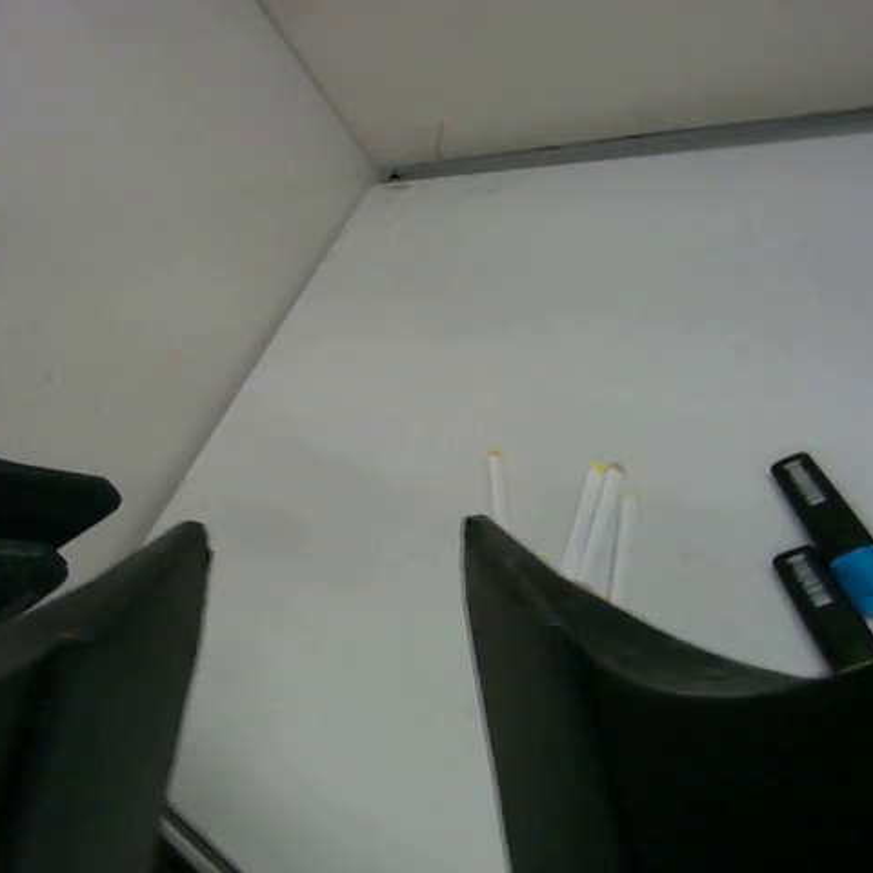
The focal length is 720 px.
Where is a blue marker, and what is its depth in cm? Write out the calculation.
Pixel: (872, 582)
Edges: (819, 549), (859, 520)
Apparent size = sqrt((859 - 819)^2 + (549 - 520)^2) = 49 px
Actual size: about 2.6 cm
Depth = focal length * actual size / apparent size = 720 * 2.6 / 49 = 38.2 cm
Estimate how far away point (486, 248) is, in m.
0.73
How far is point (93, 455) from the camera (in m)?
0.74
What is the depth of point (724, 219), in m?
0.58
